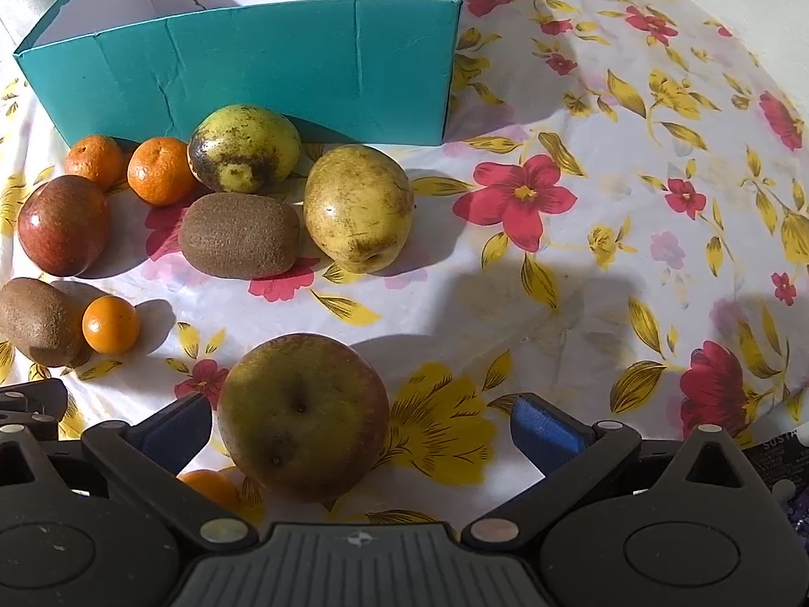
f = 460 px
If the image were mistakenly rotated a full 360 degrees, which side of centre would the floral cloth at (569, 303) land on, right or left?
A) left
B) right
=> B
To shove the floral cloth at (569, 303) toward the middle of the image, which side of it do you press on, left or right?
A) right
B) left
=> A
